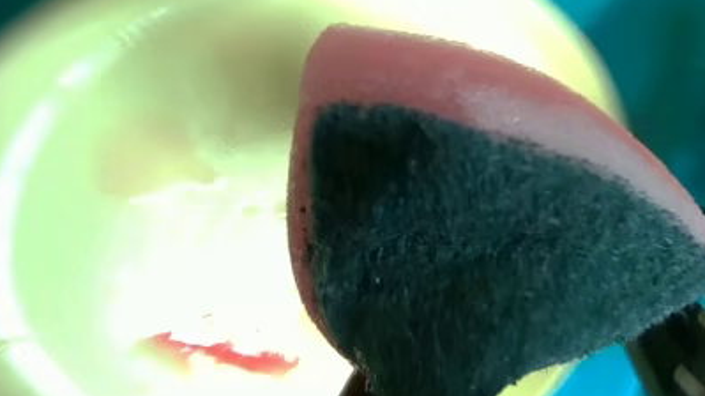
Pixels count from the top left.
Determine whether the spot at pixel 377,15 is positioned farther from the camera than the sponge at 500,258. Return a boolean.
True
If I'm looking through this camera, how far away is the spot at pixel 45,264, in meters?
0.151 meters.
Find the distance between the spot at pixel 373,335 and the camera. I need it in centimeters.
7.7 centimeters.
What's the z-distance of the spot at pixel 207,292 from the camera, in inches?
6.5 inches.
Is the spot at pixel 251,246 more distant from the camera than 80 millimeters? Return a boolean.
True
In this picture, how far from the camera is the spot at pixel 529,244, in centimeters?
7.6 centimeters.
